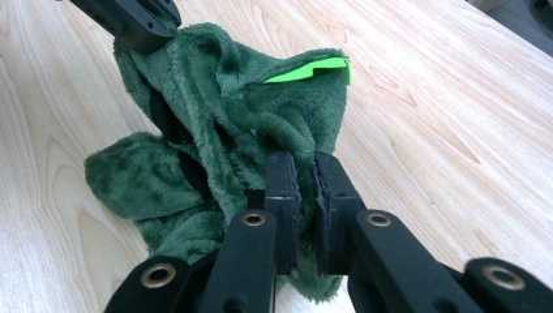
How far is it from the spot at pixel (140,178) over to the spot at pixel (258,120)? Report lengths in centimeters.

10.4 cm

How far away from the viewer does the spot at pixel (457,157) sit? Report lengths in centimeters.

24.1 cm

Which is farther away in this picture, the spot at pixel (168,217) or the spot at pixel (52,63)?

the spot at pixel (52,63)

Depth estimate for the spot at pixel (281,227), please. Report lengths in centimeters.

7.6 cm

